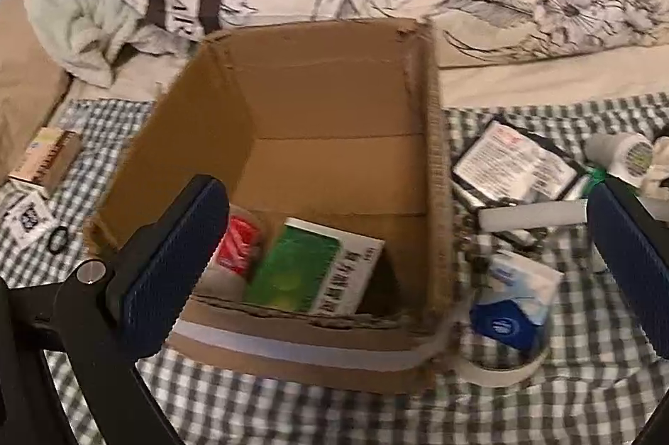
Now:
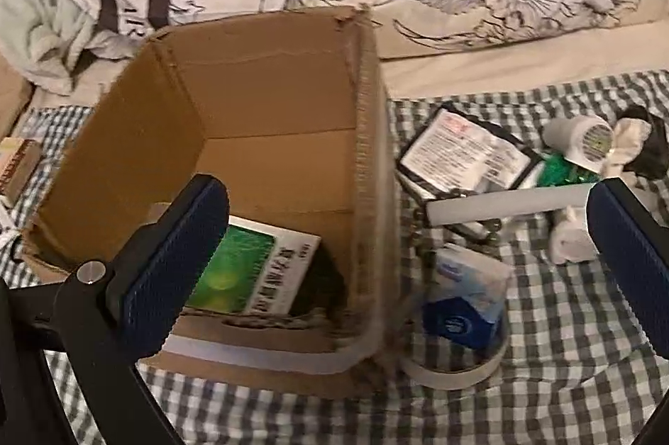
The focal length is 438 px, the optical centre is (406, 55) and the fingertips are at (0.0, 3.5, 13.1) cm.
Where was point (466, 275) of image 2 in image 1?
[518, 279]
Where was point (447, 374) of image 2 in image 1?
[494, 372]
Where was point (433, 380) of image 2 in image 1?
[481, 378]
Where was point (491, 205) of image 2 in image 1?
[538, 214]
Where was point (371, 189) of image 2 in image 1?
[442, 198]
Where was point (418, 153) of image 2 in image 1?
[470, 162]
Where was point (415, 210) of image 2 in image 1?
[465, 216]
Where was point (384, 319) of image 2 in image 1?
[448, 320]
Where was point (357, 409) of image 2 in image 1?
[407, 405]
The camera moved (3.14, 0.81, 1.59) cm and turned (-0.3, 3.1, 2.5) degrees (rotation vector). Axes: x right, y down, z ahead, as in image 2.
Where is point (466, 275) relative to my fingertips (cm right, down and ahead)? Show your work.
Same point in image 1: (518, 279)
Lens distortion: too large to triangulate
Estimated depth ≈ 25.7 cm
Right of the camera ≈ 3.9 cm
Down from the camera ≈ 14.3 cm
From the fingertips = (right, down, depth) - fingertips = (3.9, 14.3, 25.7) - (0.0, 3.5, 13.1) = (3.9, 10.8, 12.6) cm
Between the fingers? no
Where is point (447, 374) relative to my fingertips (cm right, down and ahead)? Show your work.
Same point in image 1: (494, 372)
Lens distortion: too large to triangulate
Estimated depth ≈ 22.4 cm
Right of the camera ≈ 2.6 cm
Down from the camera ≈ 20.3 cm
From the fingertips = (right, down, depth) - fingertips = (2.6, 20.3, 22.4) - (0.0, 3.5, 13.1) = (2.6, 16.8, 9.3) cm
Between the fingers? no
